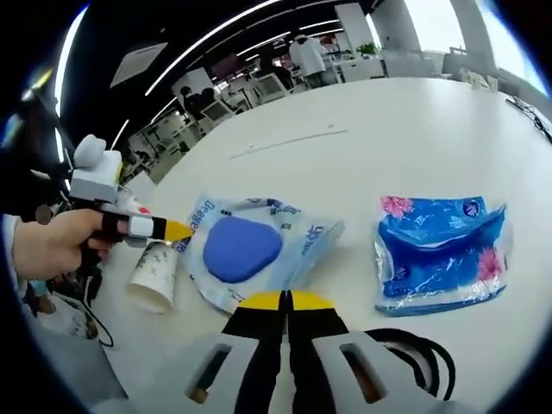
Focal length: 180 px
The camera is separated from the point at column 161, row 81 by 326.6 cm.
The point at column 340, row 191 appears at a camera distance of 21.5 cm.
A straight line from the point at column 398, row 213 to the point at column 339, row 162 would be 13.1 cm long.
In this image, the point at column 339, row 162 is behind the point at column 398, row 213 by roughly 10.6 cm.
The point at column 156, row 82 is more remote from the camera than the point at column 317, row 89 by 217.6 cm.
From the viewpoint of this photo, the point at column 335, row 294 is 13.5 cm away.
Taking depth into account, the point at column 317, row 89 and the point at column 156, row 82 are 486.7 cm apart.
